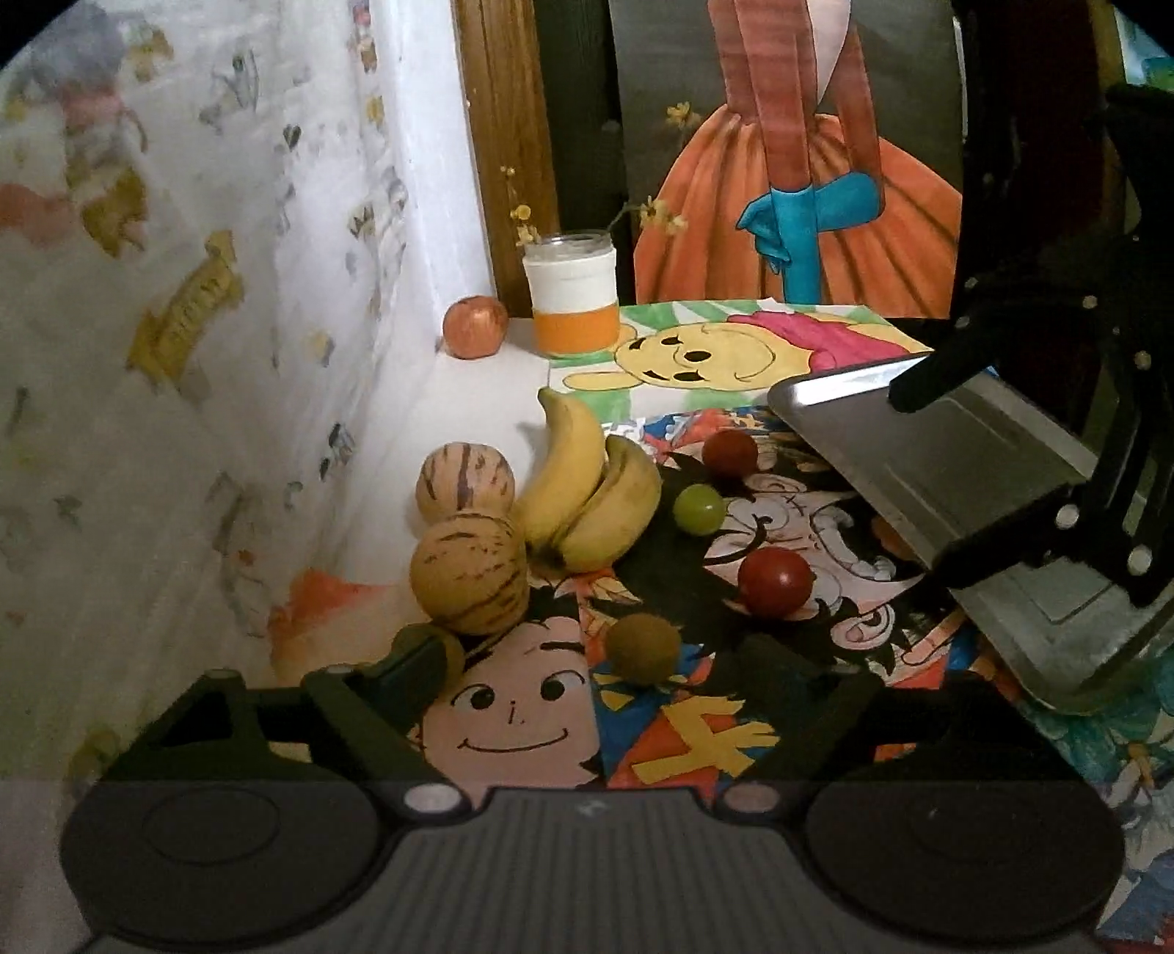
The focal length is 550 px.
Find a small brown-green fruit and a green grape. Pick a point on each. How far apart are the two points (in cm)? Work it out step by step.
Small brown-green fruit: at (643, 648), depth ≈ 19.0 cm
Green grape: at (699, 508), depth ≈ 26.2 cm
Gap in the image plane ≈ 6.0 cm
Depth gap = 26.2 − 19.0 = 7.2 cm
Total distance = √(gap in the image plane² + depth gap²) = √(6.0² + 7.2²) = 9.4 cm
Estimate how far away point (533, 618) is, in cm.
23.5
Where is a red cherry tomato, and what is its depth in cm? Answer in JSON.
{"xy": [728, 453], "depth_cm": 29.8}
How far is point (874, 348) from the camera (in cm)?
46.2
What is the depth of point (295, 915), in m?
0.04
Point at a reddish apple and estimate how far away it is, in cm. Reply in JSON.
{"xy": [475, 325], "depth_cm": 48.1}
